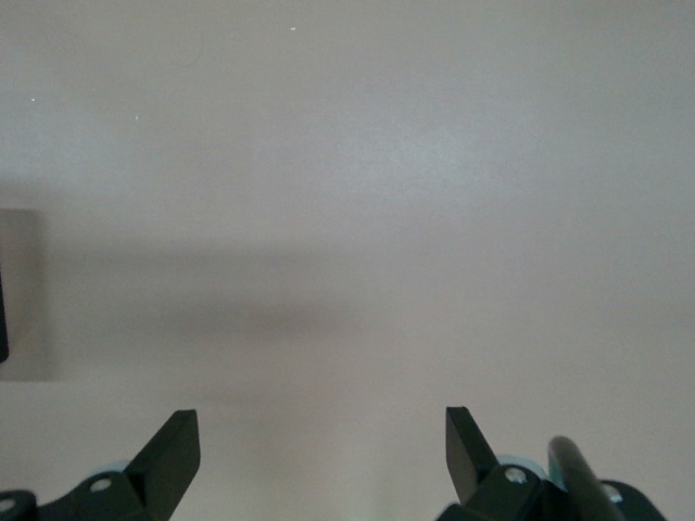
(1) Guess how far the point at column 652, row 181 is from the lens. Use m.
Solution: 0.585
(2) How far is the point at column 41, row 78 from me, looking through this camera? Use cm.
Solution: 55.3
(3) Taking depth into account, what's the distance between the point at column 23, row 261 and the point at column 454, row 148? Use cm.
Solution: 62.6
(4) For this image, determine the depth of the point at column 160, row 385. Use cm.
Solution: 62.2
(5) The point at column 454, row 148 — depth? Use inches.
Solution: 22.6
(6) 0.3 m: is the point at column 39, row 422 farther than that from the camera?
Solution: Yes.
